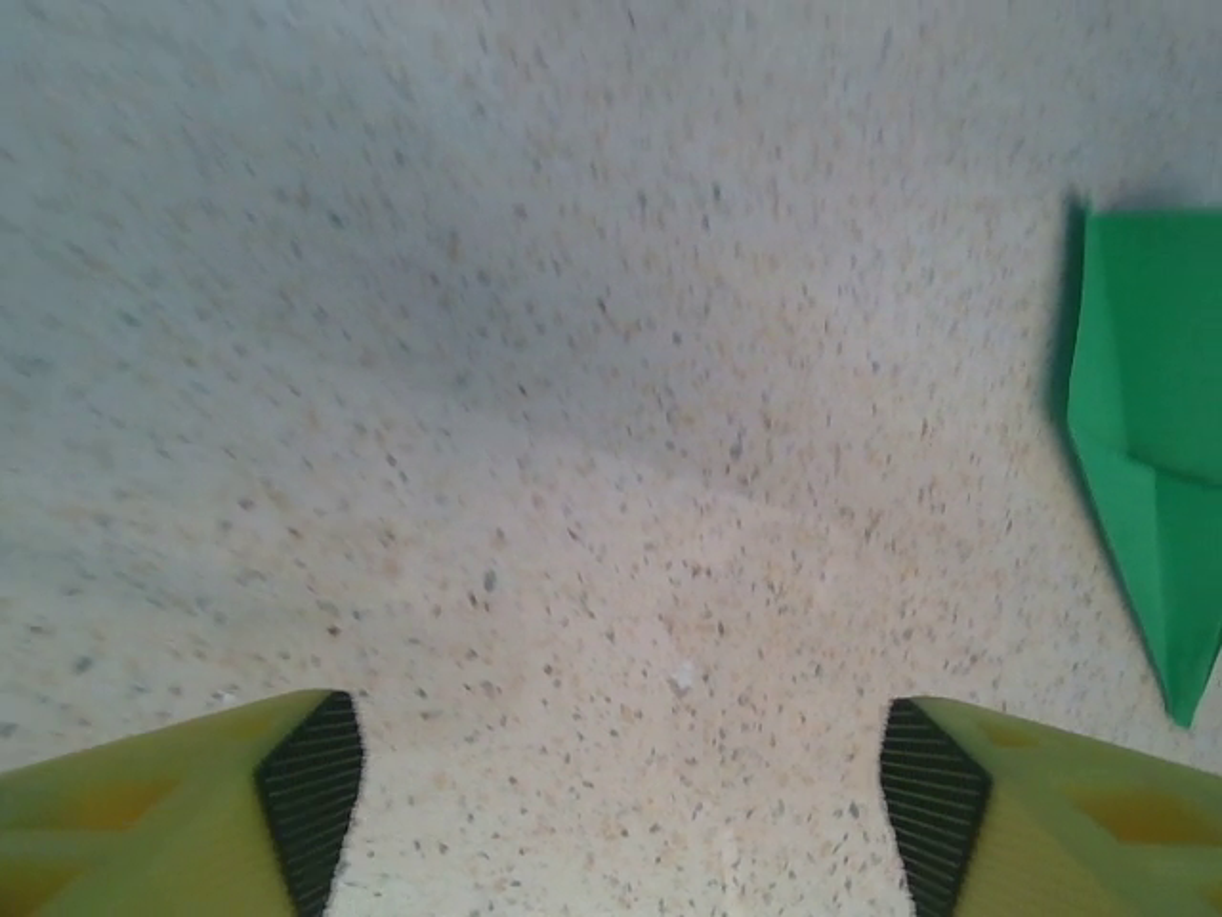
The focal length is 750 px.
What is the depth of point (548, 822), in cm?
19.9
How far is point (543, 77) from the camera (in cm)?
22.5
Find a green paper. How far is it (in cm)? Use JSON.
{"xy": [1148, 352], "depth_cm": 27.6}
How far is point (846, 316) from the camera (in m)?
0.252
